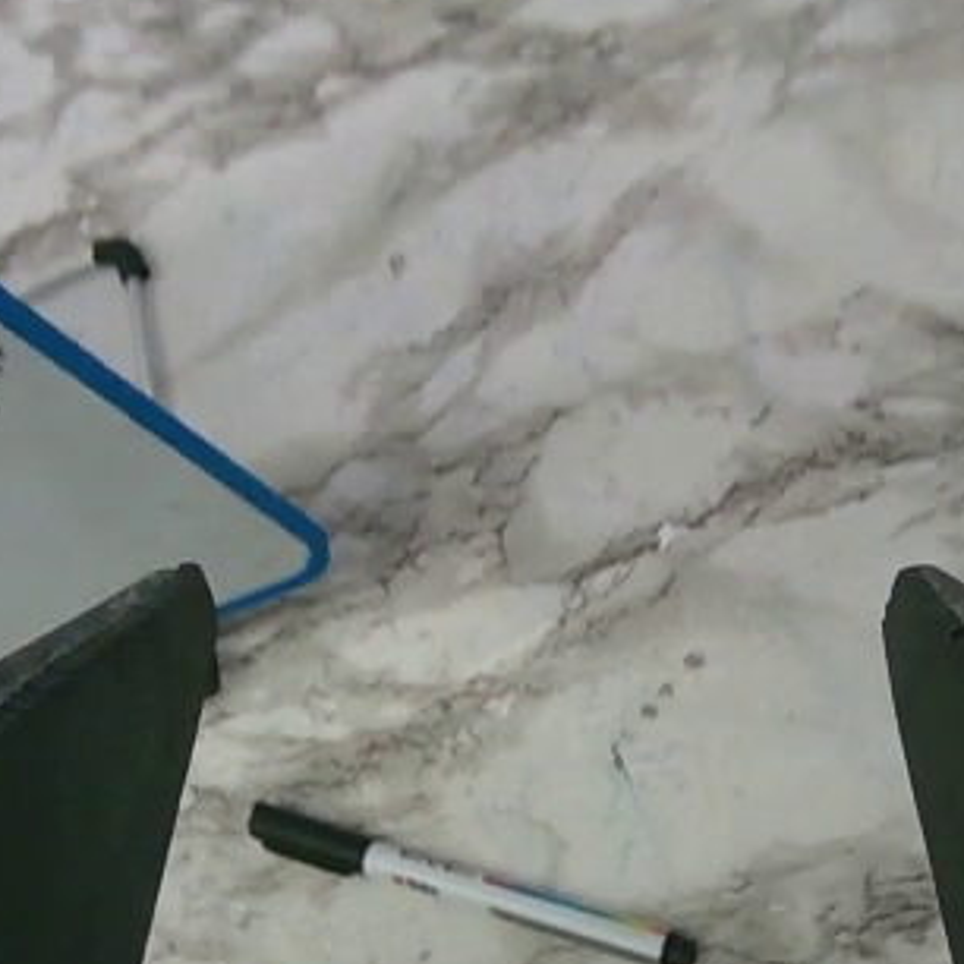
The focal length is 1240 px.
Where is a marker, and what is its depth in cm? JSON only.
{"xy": [474, 886], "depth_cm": 35.5}
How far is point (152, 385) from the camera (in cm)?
43.7
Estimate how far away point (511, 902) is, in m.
0.351
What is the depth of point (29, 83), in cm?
49.4
